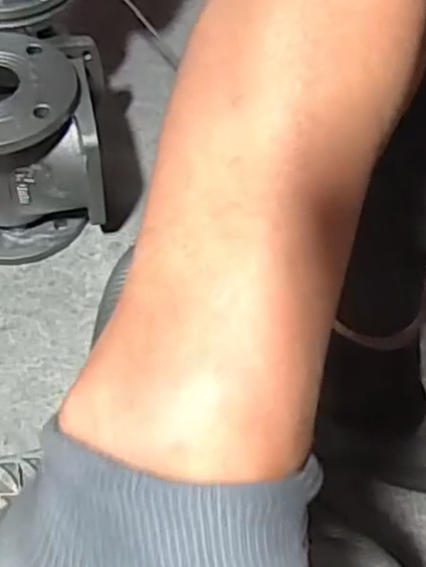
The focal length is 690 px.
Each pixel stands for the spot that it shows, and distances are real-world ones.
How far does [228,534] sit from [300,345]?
49 mm

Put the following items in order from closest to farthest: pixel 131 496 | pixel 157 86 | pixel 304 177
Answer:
1. pixel 131 496
2. pixel 304 177
3. pixel 157 86

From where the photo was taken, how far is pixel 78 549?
17.8cm

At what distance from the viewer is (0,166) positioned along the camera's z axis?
2.255ft

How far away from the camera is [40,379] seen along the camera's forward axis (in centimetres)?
72.9

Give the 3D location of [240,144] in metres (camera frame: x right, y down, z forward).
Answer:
(0.008, -0.040, 0.199)

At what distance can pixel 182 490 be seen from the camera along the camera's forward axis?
0.547ft

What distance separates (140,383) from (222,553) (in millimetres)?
45

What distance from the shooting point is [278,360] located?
0.178 metres

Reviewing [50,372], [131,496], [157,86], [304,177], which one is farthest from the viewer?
[157,86]

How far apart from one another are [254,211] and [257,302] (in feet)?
0.088

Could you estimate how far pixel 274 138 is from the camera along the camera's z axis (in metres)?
0.196

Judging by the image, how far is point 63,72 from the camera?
2.368 ft

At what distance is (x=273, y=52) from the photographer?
7.99 inches

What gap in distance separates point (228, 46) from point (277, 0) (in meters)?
0.020

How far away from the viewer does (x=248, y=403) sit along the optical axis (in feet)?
0.567

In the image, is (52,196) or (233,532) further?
(52,196)

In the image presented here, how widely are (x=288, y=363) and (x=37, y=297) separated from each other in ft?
2.094

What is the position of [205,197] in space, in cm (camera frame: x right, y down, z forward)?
(-0.2, -2.5, 19.7)

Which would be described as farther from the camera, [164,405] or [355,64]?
[355,64]

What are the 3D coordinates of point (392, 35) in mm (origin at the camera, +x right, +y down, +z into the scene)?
(55, -76, 210)

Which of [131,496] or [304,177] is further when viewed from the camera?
[304,177]

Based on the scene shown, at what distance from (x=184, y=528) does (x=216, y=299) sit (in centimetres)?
5.6
